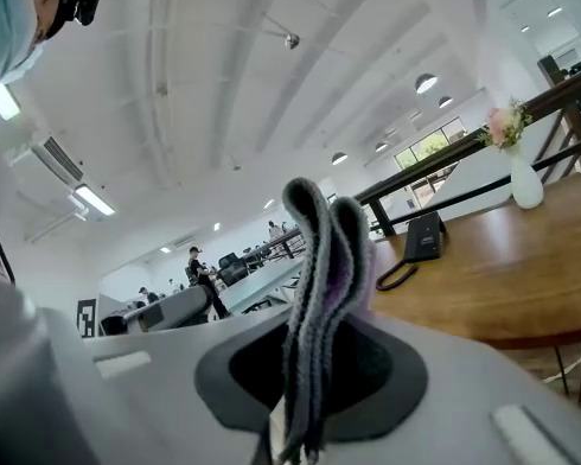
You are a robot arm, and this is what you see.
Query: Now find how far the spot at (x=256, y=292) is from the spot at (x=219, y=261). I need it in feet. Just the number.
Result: 7.4
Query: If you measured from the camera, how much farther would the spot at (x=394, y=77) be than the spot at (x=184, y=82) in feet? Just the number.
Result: 3.6
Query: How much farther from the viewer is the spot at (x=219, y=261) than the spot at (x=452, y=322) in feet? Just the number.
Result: 10.8
